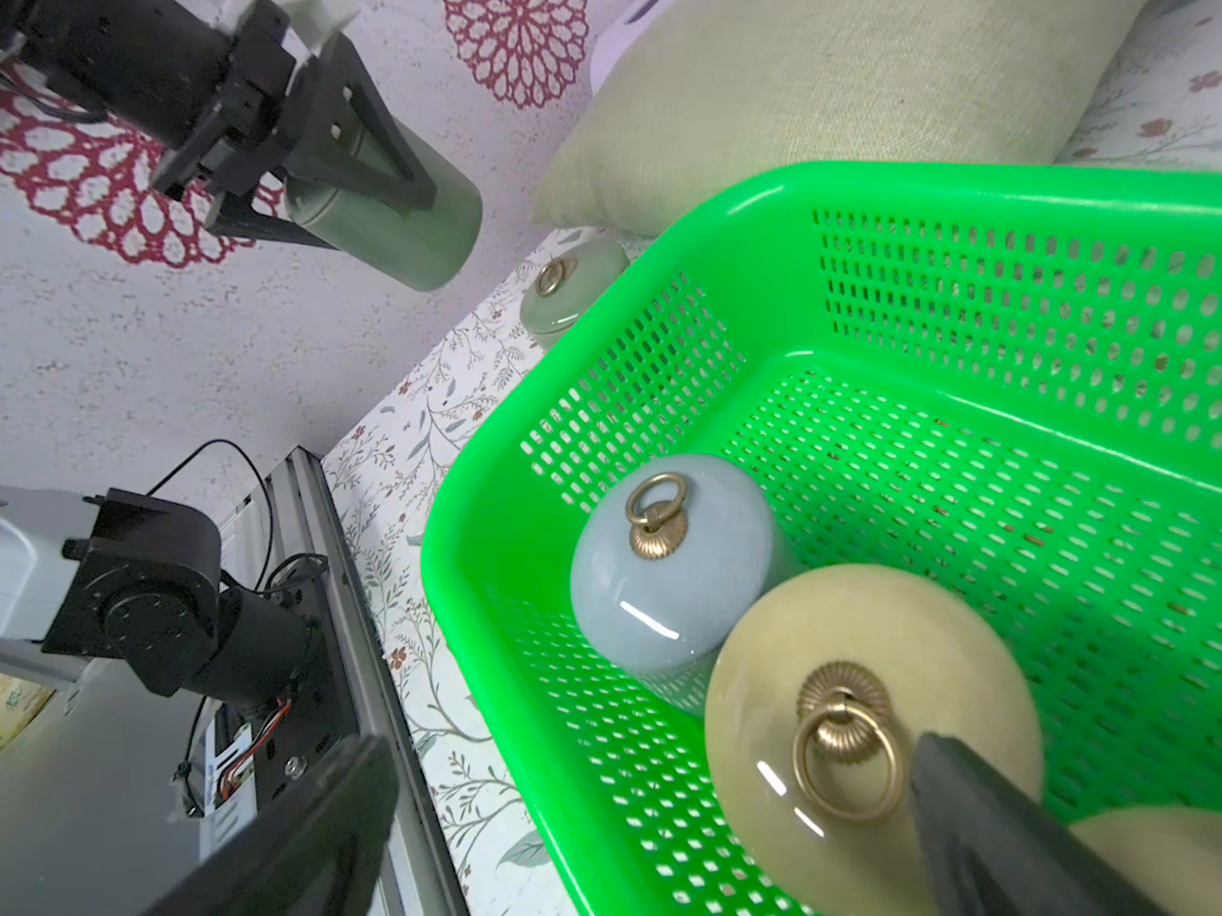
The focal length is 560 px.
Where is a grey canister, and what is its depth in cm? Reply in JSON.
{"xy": [683, 550], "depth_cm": 18.8}
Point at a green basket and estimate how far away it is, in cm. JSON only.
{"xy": [1088, 393], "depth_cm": 22.4}
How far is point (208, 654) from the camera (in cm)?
33.4
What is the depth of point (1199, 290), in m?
0.18
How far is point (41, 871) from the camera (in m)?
0.43
